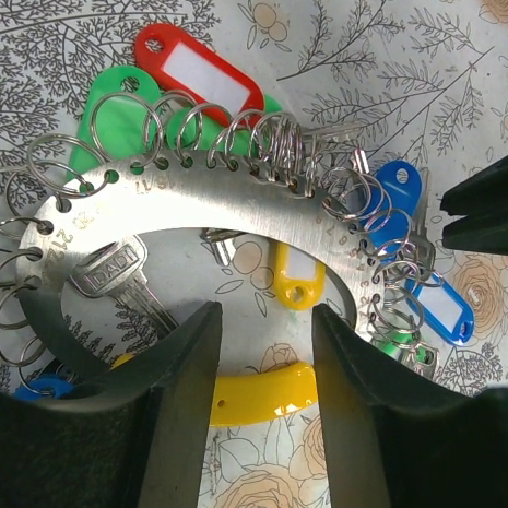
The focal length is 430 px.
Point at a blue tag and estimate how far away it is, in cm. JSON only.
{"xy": [47, 382], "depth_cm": 12.1}
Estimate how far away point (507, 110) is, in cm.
22.9
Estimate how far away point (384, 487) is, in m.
0.06
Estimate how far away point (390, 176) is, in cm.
18.1
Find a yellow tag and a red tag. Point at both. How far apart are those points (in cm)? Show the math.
Yellow tag: pixel (299, 275), depth ≈ 16.1 cm
Red tag: pixel (188, 66), depth ≈ 14.7 cm
Offset in the image plane ≈ 8.3 cm
Depth offset = 16.1 - 14.7 = 1.4 cm
Distance = sqrt(offset in the image plane^2 + depth offset^2) = sqrt(8.3^2 + 1.4^2) = 8.4 cm
